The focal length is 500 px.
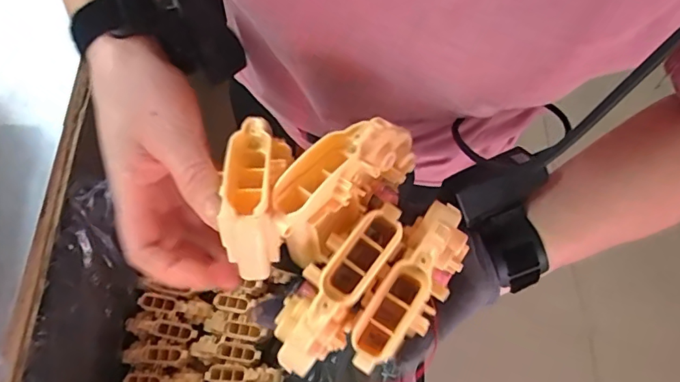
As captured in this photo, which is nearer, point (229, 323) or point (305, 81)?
point (305, 81)

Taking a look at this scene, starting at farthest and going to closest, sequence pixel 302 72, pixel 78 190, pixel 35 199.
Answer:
pixel 78 190, pixel 35 199, pixel 302 72

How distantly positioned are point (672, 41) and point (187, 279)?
9.88 inches

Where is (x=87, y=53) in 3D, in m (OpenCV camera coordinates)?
(-0.146, -0.079, 0.287)

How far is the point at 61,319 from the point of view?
58.0 centimetres

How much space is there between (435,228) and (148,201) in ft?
0.533

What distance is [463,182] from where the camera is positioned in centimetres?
33.5

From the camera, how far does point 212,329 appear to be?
0.714 meters

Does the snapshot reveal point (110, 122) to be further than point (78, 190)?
No

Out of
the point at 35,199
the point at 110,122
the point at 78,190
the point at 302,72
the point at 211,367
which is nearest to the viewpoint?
the point at 110,122

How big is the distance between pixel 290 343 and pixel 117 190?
12.7 cm

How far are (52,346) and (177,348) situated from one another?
0.567 ft

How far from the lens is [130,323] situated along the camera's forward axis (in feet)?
2.403

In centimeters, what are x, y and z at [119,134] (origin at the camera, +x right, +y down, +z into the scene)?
(-12.1, -3.1, 27.2)

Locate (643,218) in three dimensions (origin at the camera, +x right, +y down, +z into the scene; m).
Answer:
(0.204, 0.019, 0.334)

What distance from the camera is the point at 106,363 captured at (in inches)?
26.78

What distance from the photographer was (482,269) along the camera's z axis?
34.2 cm

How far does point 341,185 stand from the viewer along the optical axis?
10.03 inches

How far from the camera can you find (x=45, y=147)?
1.837 ft

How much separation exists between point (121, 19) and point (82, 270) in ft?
1.400

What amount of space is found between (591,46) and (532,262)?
6.28 inches

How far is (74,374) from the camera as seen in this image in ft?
1.978
